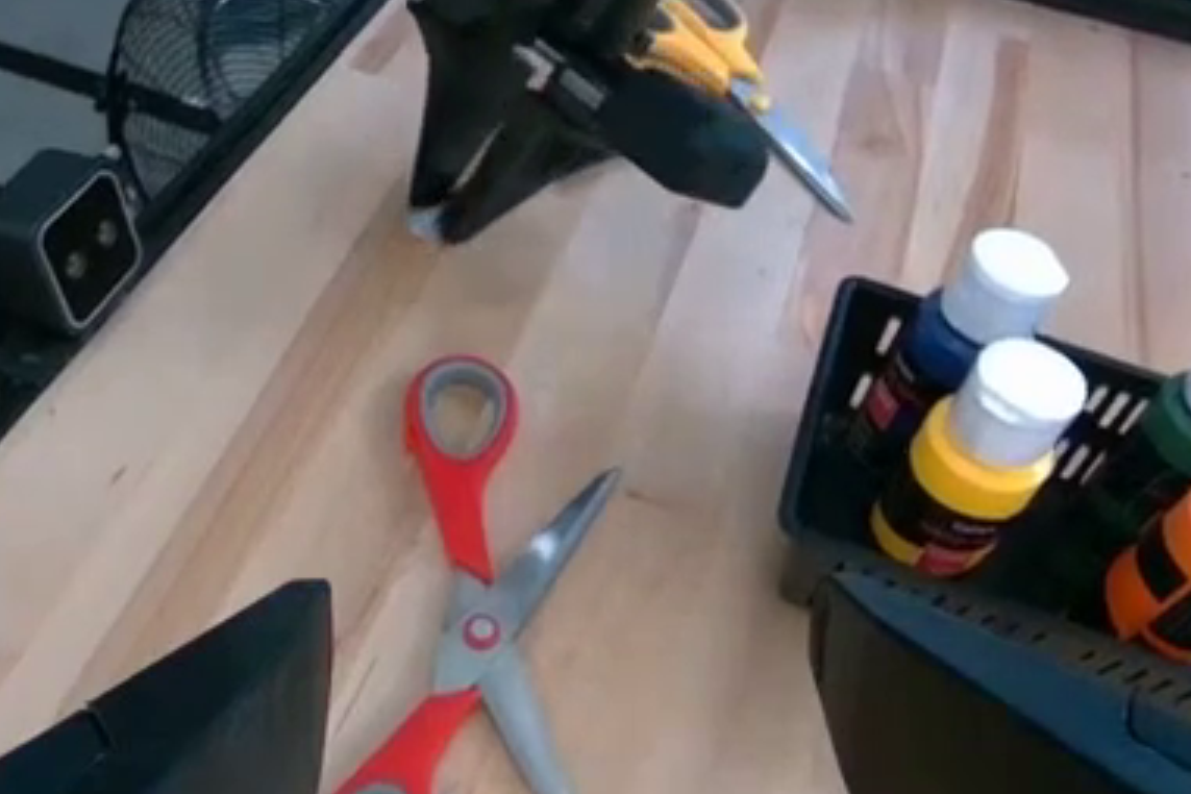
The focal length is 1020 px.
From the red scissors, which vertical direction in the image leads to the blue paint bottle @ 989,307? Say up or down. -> up
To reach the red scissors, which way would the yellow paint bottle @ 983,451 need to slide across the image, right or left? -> left
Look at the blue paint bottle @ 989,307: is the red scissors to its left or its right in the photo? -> left
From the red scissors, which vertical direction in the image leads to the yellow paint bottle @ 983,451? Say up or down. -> up
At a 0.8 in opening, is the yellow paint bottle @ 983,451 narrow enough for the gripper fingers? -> nope
